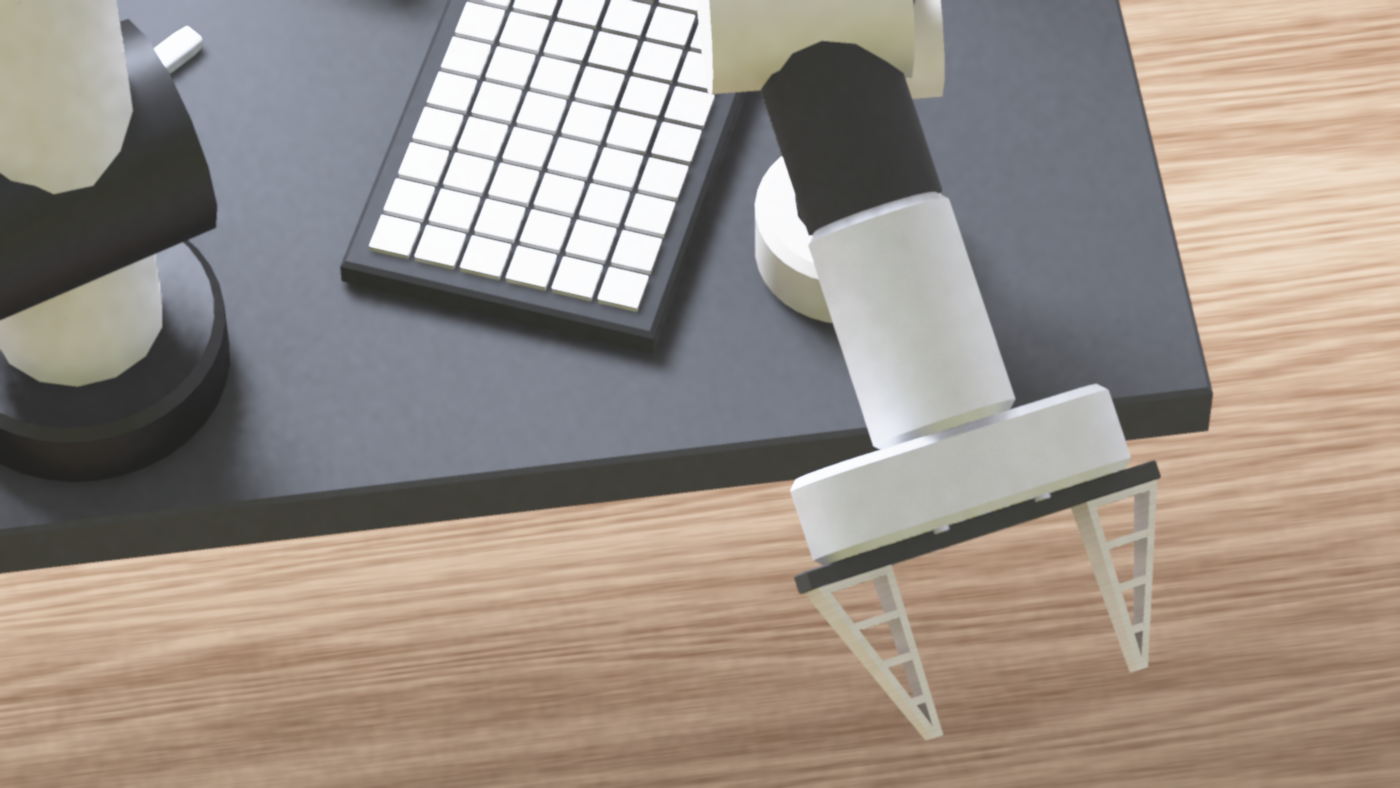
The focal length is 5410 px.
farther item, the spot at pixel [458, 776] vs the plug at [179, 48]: the spot at pixel [458, 776]
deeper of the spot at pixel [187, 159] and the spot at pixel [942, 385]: the spot at pixel [187, 159]
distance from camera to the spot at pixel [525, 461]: 6.9ft
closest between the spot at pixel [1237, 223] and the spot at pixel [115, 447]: the spot at pixel [115, 447]
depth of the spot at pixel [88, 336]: 6.8ft
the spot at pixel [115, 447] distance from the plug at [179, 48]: 0.7ft
